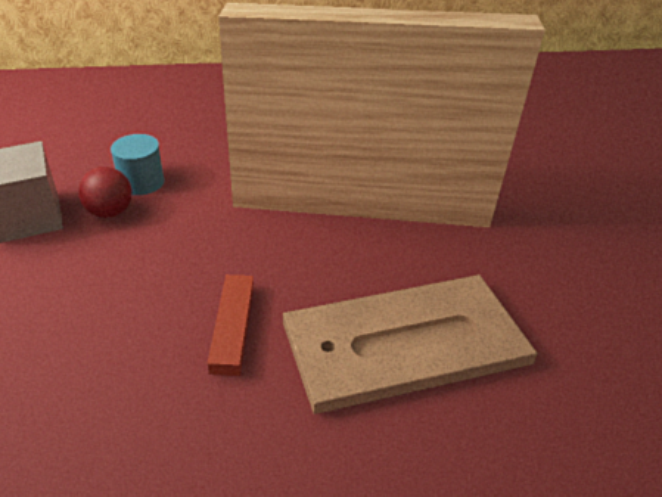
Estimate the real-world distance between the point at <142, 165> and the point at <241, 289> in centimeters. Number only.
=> 14.9
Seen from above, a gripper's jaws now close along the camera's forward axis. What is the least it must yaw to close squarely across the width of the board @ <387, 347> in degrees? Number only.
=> 18
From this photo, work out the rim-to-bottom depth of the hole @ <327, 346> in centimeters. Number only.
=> 0.8
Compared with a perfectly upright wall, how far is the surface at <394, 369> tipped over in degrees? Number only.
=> 90
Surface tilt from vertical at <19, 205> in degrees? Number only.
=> 0
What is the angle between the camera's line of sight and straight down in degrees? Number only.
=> 49
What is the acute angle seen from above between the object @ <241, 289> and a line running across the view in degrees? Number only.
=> 89
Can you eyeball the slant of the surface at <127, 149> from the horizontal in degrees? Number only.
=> 0
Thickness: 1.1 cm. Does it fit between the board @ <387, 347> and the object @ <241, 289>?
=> yep
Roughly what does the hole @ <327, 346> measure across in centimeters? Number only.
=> 0.9
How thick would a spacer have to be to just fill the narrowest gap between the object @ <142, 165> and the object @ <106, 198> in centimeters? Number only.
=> 0.6
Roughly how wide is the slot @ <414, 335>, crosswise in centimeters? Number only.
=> 1.8
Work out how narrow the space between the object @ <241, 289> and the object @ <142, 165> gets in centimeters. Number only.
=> 13.0
